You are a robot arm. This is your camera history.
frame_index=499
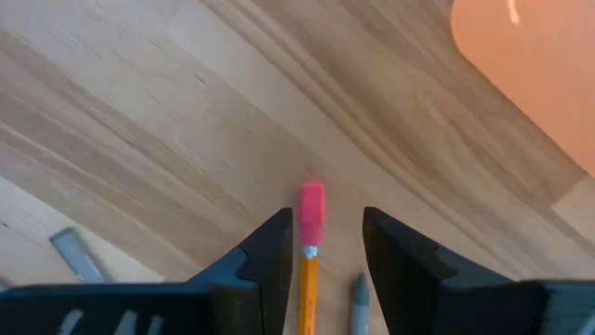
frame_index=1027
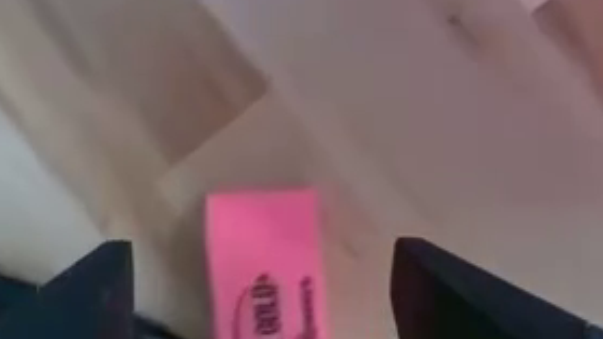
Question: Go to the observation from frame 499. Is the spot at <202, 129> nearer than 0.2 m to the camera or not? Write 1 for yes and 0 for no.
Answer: 1

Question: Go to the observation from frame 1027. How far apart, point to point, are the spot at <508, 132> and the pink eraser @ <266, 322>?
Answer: roughly 0.057 m

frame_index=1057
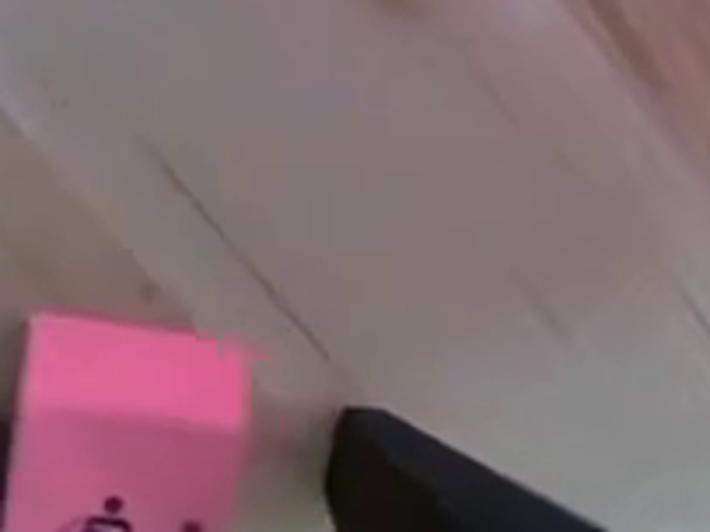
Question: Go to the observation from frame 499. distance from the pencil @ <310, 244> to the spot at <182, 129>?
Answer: roughly 0.071 m

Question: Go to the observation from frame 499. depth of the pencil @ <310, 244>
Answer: roughly 0.131 m

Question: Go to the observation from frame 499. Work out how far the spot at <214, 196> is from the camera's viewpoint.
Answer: roughly 0.128 m

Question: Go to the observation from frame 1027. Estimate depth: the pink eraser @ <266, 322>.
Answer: roughly 0.134 m

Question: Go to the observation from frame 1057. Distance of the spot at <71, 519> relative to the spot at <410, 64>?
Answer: roughly 0.047 m

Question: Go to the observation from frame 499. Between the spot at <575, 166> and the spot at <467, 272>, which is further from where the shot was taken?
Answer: the spot at <575, 166>

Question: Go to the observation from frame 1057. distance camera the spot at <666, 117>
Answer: roughly 0.105 m

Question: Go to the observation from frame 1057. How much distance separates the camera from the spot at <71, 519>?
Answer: roughly 0.089 m

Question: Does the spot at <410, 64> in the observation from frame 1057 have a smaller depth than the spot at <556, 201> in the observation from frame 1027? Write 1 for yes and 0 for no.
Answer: 1

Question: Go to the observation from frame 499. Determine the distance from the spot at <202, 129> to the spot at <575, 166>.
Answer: roughly 0.156 m

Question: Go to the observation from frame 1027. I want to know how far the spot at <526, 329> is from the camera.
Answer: roughly 0.080 m

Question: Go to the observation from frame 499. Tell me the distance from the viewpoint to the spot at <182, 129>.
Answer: roughly 0.120 m

